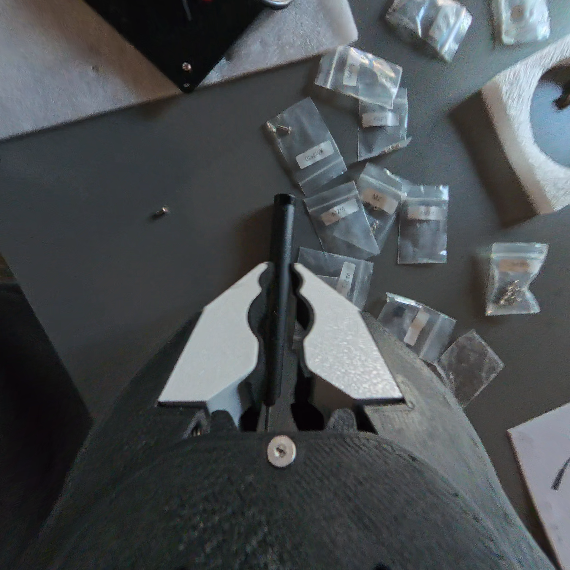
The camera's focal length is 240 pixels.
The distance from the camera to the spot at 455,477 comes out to 4.9 cm.
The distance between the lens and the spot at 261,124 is 18.5 cm.
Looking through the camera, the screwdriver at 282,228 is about 16.8 cm away.
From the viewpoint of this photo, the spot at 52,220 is 17.6 cm away.
